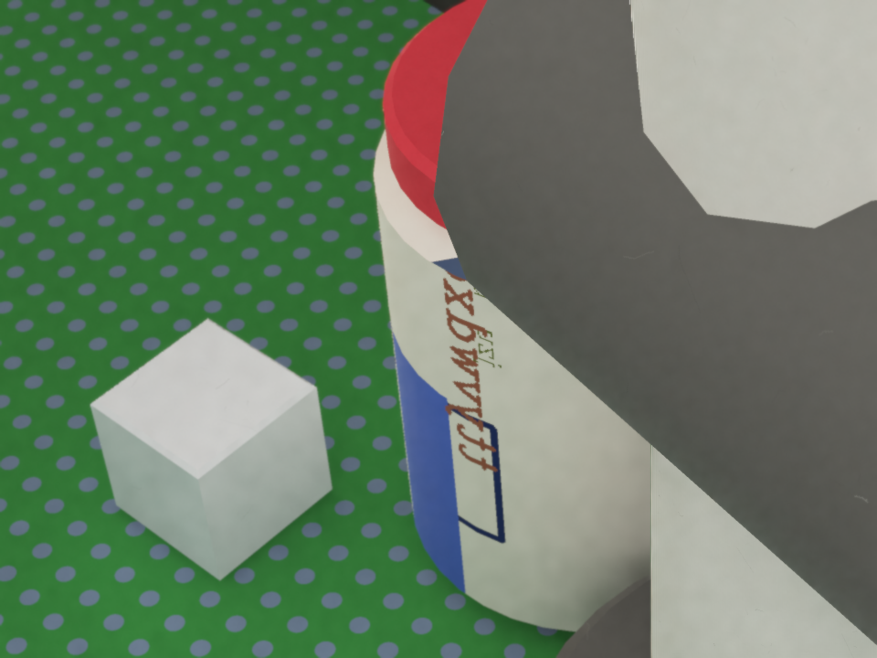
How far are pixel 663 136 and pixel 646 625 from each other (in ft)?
0.582

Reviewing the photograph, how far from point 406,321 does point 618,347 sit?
0.144m

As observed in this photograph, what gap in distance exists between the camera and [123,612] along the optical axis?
0.498 m

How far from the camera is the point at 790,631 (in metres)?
0.331

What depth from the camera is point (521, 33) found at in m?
0.311

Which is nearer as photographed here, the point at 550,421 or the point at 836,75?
the point at 836,75

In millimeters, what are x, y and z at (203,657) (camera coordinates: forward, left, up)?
(487, 54, -76)

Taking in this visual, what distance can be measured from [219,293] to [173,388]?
8.4cm

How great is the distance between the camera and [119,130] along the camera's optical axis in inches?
25.00

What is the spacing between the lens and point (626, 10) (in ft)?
0.979

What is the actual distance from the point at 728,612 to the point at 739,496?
1.86 inches

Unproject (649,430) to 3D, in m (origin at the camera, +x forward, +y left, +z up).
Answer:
(0.315, -0.031, -0.015)

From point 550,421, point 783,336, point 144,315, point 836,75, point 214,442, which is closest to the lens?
point 836,75

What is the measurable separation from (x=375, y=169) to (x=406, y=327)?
3.4 cm

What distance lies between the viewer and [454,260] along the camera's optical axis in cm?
41.6

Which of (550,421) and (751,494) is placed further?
(550,421)

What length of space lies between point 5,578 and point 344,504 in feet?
0.273

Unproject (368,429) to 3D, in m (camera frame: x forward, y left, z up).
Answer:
(0.536, 0.018, -0.025)

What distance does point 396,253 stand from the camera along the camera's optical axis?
0.432m

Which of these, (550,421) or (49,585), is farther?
(49,585)

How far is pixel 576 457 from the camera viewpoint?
1.436 feet

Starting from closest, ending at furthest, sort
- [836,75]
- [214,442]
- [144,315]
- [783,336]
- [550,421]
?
[836,75] → [783,336] → [550,421] → [214,442] → [144,315]

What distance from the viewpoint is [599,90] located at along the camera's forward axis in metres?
0.299
